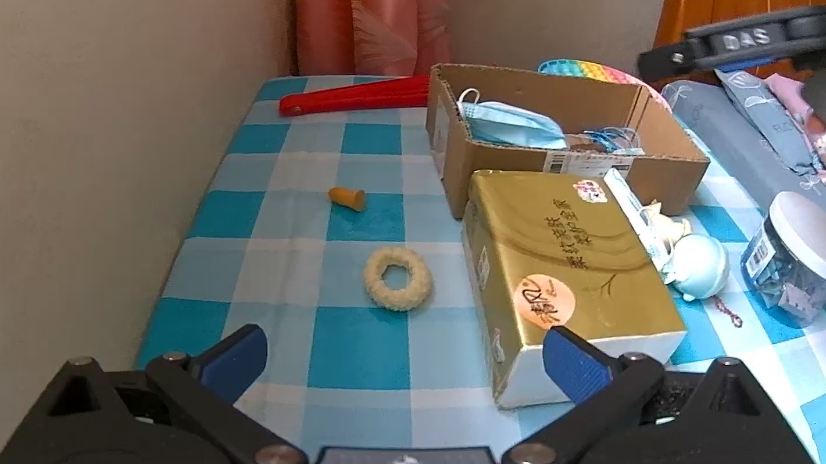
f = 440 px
Prompt: Taking min over x of the image's centre point and the cardboard box at (672, 165), which would be picked, the centre or the object?
Response: the centre

Prompt: Would the horizontal pixel coordinate of the centre be smaller than that of the cardboard box at (672, 165)?
Response: yes

